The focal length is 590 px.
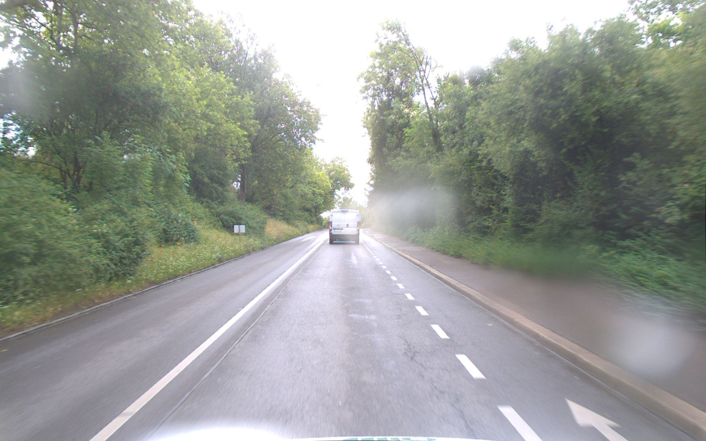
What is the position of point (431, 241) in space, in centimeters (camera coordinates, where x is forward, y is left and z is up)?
(2939, -362, -115)

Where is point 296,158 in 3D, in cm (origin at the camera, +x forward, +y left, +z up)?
(5710, 600, 538)

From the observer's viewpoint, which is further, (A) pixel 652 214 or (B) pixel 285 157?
(B) pixel 285 157

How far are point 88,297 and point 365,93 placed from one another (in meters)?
38.7

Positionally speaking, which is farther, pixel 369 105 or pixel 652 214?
pixel 369 105

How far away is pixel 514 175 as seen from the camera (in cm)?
1673

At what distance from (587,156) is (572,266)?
83.2 inches

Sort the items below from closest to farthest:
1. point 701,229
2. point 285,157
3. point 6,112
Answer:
point 701,229
point 6,112
point 285,157

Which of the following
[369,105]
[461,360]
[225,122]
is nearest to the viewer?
[461,360]

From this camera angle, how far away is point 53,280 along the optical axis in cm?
1085

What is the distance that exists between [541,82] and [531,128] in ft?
3.68

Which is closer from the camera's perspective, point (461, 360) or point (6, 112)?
point (461, 360)

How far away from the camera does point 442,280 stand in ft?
51.1

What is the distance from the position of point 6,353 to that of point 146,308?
12.6ft

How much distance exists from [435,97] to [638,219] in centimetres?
2072

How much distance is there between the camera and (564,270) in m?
11.2

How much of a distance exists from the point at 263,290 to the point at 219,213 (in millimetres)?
23982

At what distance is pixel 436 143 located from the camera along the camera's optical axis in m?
31.3

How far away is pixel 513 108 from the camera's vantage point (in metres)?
11.2

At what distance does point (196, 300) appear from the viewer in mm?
12454

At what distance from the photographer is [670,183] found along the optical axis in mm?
10457

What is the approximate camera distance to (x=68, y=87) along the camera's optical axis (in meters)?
16.6

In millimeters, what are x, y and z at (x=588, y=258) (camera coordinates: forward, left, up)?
(10175, -3940, -688)
